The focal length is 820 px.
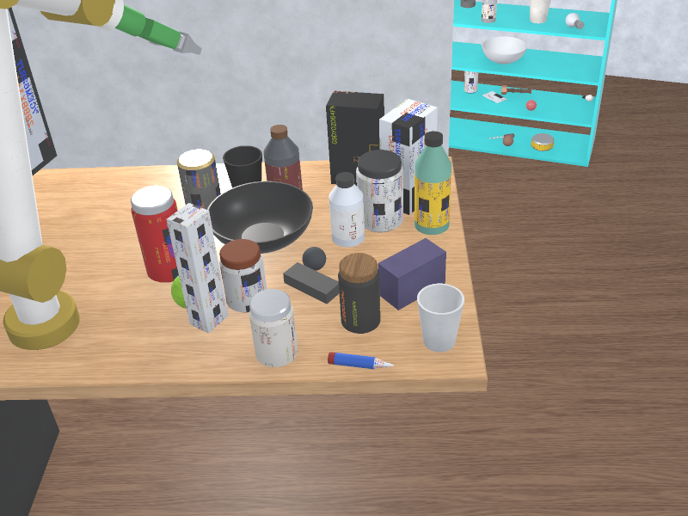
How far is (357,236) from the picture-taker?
1396 mm

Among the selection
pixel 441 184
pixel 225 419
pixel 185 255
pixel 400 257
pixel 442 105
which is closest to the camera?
pixel 185 255

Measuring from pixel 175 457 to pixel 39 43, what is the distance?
105.8 cm

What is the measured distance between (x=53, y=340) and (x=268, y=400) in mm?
1058

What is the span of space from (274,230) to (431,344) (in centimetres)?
39.7

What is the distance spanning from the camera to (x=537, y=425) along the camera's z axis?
2.122m

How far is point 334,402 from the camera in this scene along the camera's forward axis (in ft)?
7.276

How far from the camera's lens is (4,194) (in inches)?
44.07

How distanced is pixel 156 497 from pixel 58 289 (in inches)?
37.41

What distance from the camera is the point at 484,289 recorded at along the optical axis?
2.553 meters

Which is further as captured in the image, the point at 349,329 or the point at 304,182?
the point at 304,182

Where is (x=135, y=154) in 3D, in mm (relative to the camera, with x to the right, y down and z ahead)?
(-466, -232, 1828)

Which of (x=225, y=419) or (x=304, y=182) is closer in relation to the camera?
(x=304, y=182)

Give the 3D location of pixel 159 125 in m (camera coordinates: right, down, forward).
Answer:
(-0.402, -0.288, 1.782)

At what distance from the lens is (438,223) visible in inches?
55.37

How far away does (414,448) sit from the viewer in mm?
2082

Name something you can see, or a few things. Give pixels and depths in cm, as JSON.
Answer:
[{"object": "bottle", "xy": [433, 187], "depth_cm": 135.9}, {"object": "jar", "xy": [359, 292], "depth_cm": 117.7}, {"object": "box", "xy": [198, 267], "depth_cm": 117.6}]

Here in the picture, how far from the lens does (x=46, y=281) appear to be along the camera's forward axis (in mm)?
1194
